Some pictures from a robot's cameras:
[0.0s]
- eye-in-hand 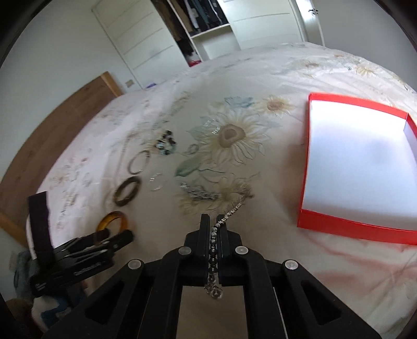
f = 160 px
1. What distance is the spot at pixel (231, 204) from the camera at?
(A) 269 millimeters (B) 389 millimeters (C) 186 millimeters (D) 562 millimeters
C
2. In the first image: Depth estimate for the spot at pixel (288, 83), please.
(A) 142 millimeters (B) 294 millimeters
B
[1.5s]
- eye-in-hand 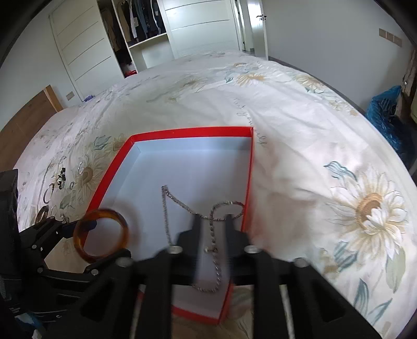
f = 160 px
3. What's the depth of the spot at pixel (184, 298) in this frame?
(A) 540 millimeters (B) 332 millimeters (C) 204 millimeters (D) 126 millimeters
D
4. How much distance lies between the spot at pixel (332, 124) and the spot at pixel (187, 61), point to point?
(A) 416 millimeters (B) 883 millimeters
B
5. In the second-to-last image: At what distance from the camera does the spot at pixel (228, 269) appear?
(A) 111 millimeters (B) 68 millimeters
B
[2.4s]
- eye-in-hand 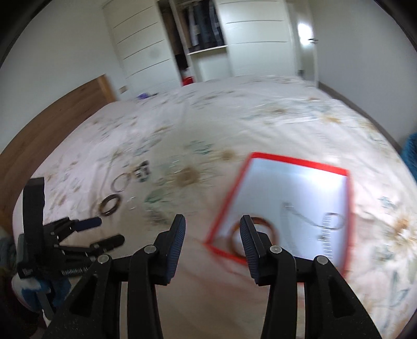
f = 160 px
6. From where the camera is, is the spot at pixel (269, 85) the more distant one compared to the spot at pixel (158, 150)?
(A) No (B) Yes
B
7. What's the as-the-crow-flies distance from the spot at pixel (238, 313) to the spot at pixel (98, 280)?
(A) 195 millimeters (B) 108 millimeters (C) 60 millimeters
A
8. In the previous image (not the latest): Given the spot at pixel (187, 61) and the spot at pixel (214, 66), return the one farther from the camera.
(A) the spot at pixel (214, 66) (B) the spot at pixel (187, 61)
B
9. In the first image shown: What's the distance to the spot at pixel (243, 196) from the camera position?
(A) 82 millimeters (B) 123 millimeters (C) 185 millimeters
C
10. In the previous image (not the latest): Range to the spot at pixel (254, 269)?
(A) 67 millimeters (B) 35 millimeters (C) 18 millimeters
A
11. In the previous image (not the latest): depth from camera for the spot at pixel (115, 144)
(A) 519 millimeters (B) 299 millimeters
B
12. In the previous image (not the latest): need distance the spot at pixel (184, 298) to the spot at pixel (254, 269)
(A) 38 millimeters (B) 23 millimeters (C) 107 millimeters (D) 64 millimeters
C
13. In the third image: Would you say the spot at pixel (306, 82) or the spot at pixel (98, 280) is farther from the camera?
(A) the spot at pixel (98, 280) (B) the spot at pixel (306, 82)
B
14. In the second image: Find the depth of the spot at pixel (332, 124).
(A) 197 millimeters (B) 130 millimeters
A
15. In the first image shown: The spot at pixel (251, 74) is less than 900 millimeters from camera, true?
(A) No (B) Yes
B
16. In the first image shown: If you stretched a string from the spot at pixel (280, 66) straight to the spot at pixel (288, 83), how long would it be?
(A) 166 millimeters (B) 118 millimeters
A
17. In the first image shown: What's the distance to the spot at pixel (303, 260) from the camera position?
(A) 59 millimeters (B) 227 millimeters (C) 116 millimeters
C
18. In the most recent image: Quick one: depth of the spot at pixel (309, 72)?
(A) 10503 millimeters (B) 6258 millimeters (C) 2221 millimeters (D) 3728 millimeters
C
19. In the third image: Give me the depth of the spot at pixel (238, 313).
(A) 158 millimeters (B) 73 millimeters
A
